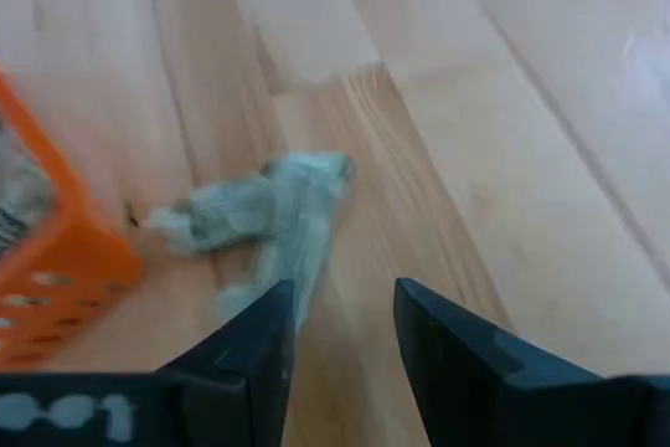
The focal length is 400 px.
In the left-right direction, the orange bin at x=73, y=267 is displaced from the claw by 6.4 cm left.
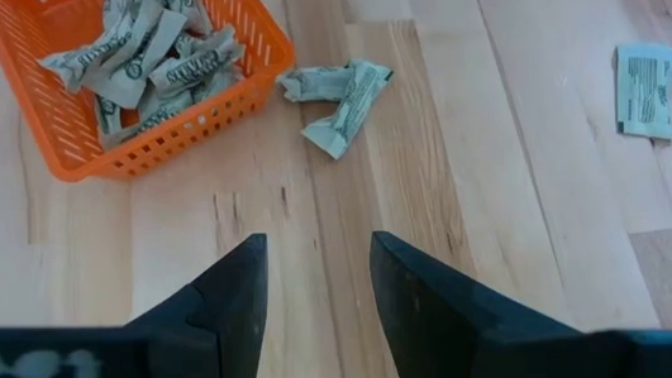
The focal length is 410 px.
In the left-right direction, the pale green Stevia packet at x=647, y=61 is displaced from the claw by 20.9 cm right.
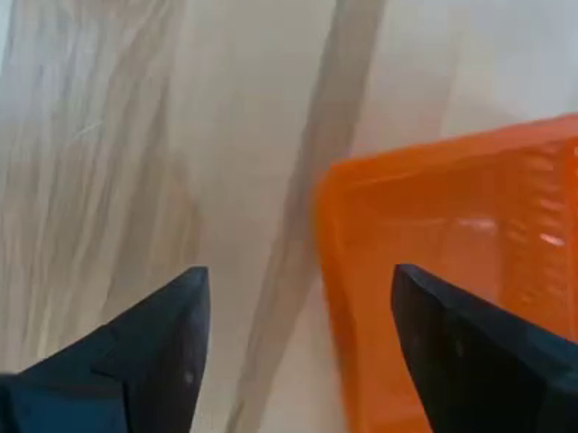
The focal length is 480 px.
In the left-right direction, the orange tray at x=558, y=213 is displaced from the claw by 9.6 cm right.
